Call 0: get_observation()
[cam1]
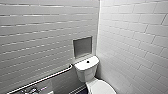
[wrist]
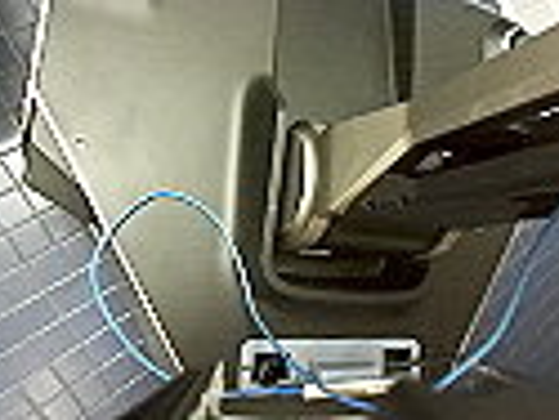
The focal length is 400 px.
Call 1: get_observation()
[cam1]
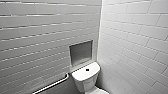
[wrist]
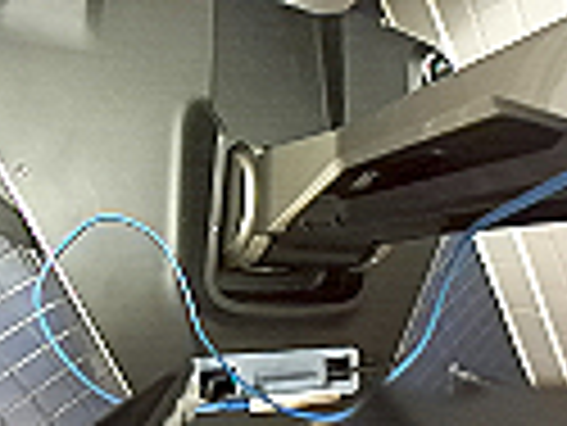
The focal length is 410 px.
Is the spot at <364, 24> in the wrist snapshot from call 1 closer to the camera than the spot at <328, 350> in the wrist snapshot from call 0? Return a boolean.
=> False
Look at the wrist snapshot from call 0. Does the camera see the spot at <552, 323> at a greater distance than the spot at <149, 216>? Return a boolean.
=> True
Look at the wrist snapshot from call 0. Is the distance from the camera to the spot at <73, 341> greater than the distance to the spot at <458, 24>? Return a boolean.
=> True
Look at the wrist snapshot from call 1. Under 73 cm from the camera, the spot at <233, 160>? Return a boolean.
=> True
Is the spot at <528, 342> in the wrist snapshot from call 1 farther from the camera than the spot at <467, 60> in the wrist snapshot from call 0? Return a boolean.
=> True
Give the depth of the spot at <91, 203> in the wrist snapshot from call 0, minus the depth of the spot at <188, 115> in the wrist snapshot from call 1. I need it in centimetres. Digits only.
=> -8.0
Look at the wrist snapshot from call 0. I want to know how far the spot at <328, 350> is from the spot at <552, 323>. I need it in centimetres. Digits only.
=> 94.1
